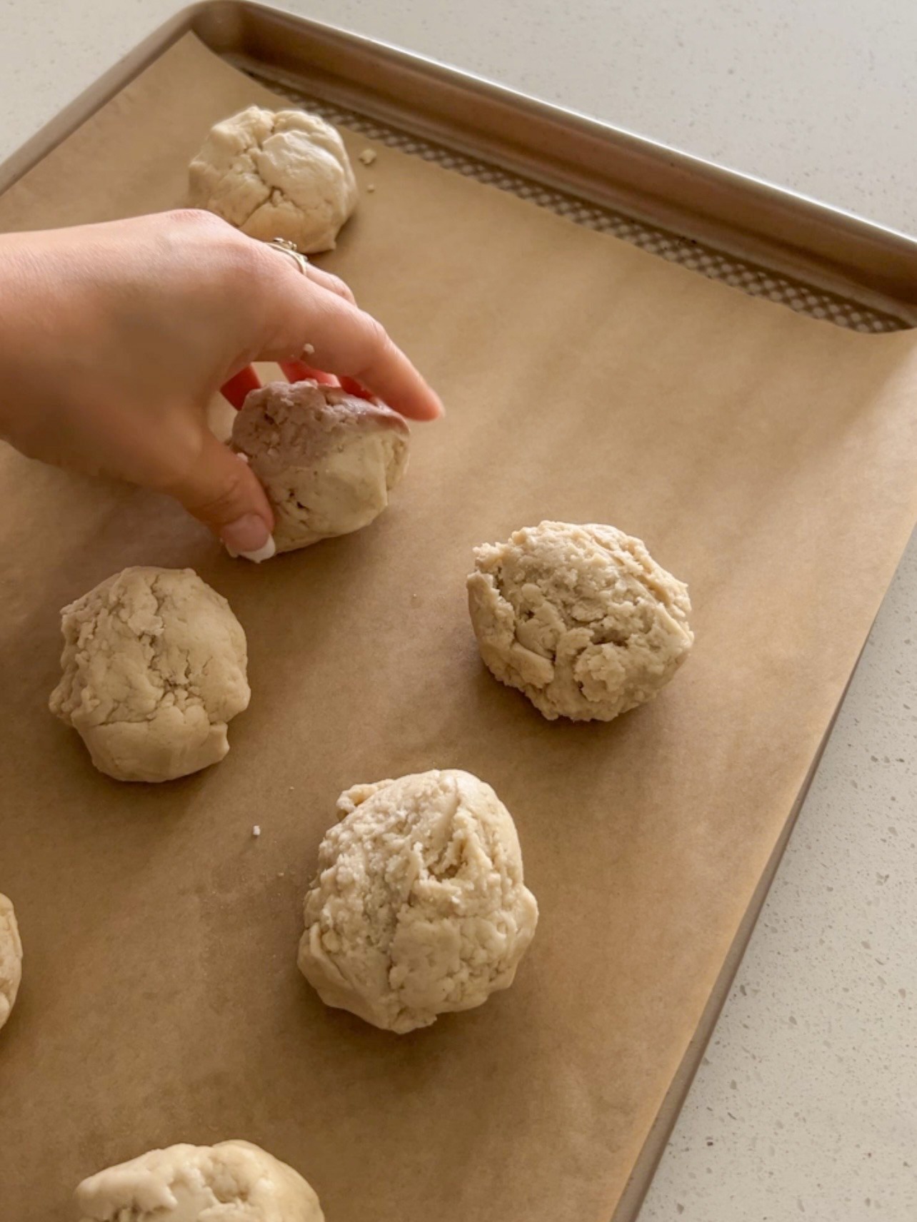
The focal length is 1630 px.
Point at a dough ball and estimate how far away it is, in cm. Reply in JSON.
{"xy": [416, 901], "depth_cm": 44.1}
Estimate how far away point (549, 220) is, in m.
0.596
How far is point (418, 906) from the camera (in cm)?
44.1
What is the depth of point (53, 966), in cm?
46.6
